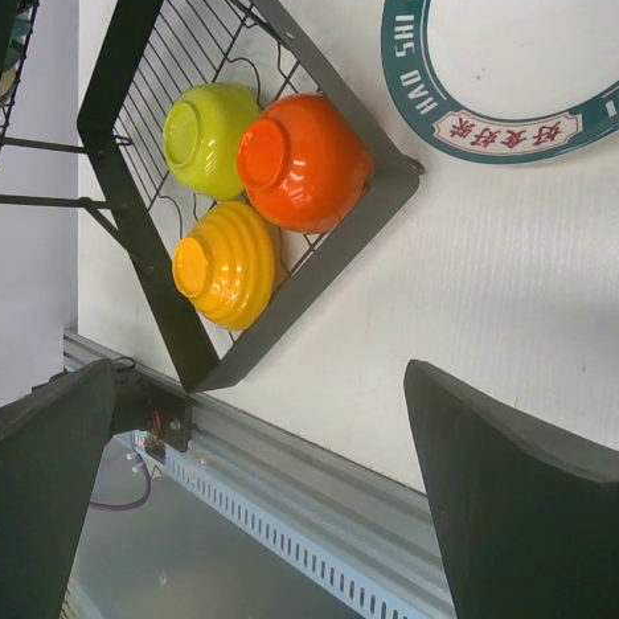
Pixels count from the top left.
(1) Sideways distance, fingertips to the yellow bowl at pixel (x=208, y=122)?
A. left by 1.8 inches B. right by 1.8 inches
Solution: A
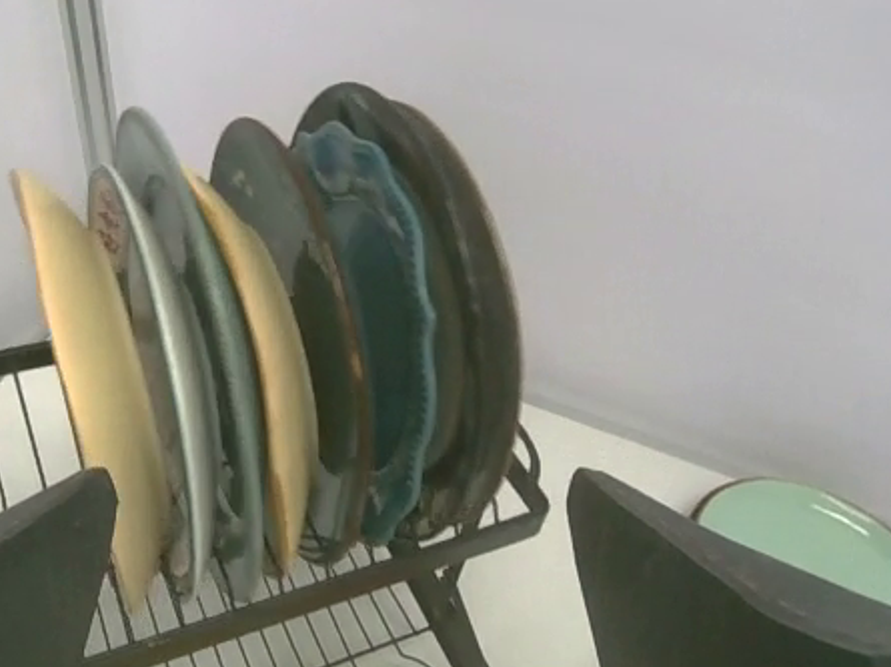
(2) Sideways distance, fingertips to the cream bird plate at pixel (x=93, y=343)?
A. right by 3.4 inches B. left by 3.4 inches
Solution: B
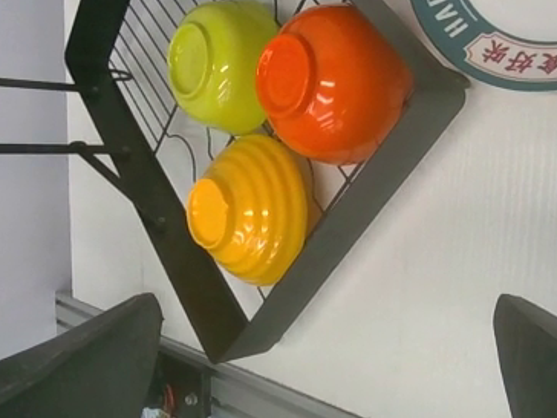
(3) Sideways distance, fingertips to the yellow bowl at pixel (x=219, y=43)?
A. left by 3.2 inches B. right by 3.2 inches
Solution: A
